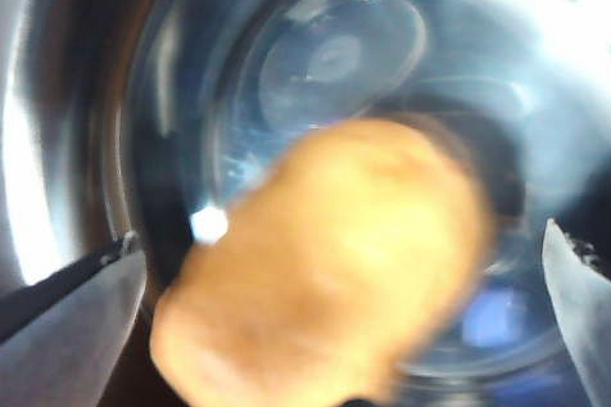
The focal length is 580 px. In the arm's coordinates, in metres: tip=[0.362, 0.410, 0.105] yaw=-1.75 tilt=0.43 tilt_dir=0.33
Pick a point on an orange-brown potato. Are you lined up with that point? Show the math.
Orange-brown potato: at (325, 268)
Where the gripper would land: (348, 249)
Error right in the image ≈ -0.002 m
Error up in the image ≈ -0.001 m
Image right, in the arm's axes = (cos(yaw), sin(yaw)) = (cos(-1.75), sin(-1.75)) = (-0.178, -0.984)
Image up, in the arm's axes = (-sin(yaw), cos(yaw)) = (0.984, -0.178)
Move = error right × image right + error up × image up = -0.002 × (-0.178, -0.984) + (-0.001) × (0.984, -0.178) = (-0.001, 0.002) m
Target = tip + move = (0.362, 0.410) + (-0.001, 0.002) = (0.361, 0.412) m
Length of the move = √((-0.001)² + 0.002²) = 0.002 m
Lined up (within 0.02 m)? 0.002 < 0.02, so yes
